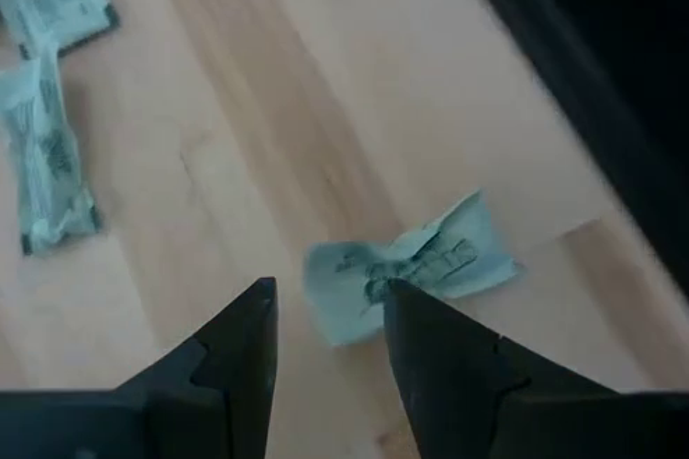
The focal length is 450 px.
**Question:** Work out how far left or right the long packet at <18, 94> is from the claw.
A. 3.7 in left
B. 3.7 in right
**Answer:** A.

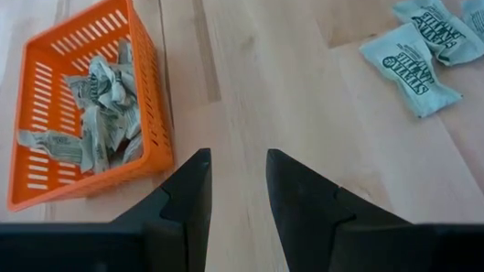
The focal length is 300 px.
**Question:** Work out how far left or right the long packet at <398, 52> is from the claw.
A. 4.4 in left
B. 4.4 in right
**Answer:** B.

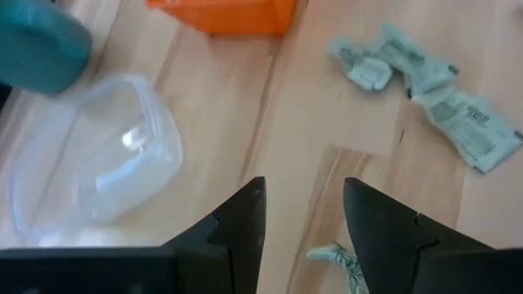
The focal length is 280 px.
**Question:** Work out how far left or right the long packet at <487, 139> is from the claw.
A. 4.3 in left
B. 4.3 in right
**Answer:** B.

